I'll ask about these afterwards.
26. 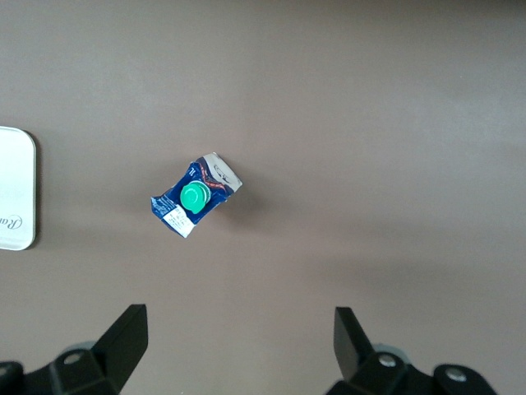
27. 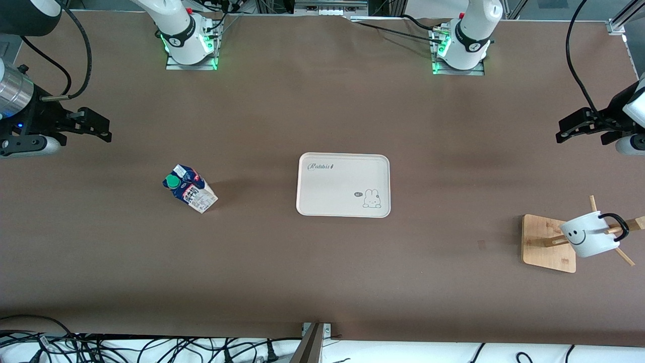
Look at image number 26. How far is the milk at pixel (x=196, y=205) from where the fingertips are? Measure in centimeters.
Around 21.4 cm.

